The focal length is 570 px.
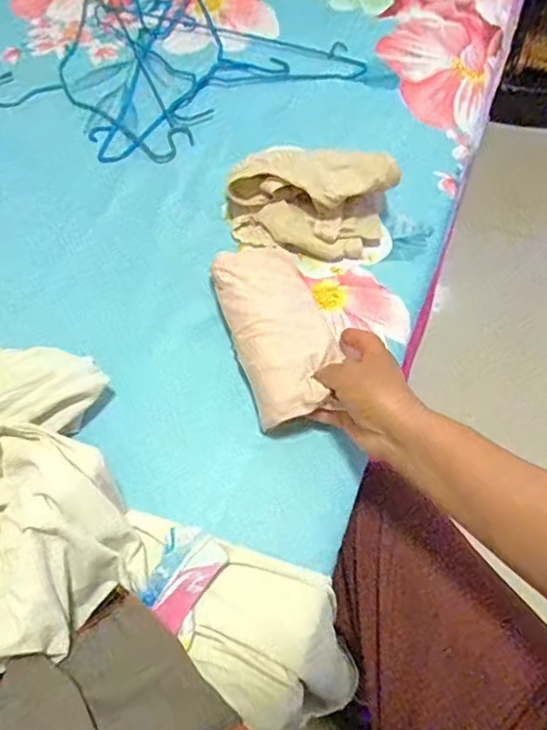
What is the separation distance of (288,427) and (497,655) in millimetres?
240

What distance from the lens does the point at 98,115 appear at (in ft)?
2.311

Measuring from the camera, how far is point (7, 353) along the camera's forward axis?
51.0cm

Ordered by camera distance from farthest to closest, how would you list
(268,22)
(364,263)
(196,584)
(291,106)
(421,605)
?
(268,22)
(291,106)
(364,263)
(421,605)
(196,584)

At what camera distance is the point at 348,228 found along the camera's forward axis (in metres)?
0.587

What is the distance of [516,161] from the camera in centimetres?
151.8

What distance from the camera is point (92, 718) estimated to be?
35.3 cm

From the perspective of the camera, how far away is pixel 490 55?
2.608ft

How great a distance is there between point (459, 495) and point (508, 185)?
1.404 meters

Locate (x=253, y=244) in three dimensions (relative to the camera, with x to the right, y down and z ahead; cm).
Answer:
(-2.1, -12.6, 59.5)

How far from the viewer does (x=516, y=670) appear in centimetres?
42.3

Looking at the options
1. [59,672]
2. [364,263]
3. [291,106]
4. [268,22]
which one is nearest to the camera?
[59,672]

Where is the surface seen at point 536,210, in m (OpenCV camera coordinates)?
(0.724, -0.425, 1.558)

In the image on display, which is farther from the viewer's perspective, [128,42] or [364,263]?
[128,42]

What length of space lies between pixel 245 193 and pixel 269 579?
1.241ft

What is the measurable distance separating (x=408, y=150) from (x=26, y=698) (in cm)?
64.8

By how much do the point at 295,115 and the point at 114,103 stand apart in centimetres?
22.9

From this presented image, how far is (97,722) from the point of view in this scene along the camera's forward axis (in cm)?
35.2

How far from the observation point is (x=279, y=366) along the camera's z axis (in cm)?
47.9

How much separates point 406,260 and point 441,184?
0.405 ft

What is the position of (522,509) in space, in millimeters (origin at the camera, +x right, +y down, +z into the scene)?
(159, 93, 363)

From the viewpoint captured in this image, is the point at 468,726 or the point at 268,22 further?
the point at 268,22

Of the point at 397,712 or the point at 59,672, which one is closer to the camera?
the point at 59,672
